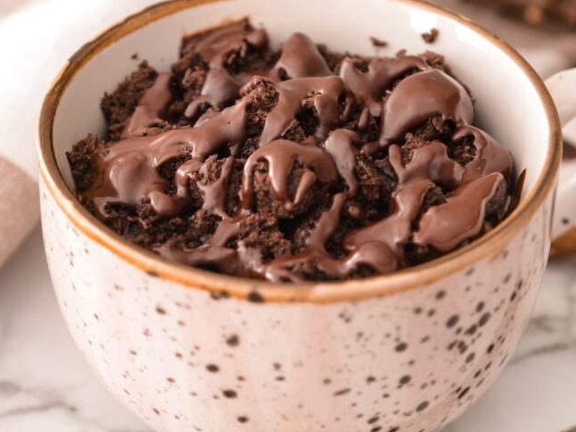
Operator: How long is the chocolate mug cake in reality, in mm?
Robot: 81
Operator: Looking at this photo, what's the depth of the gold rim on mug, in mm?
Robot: 249
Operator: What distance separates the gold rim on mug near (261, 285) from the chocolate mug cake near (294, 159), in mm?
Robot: 34
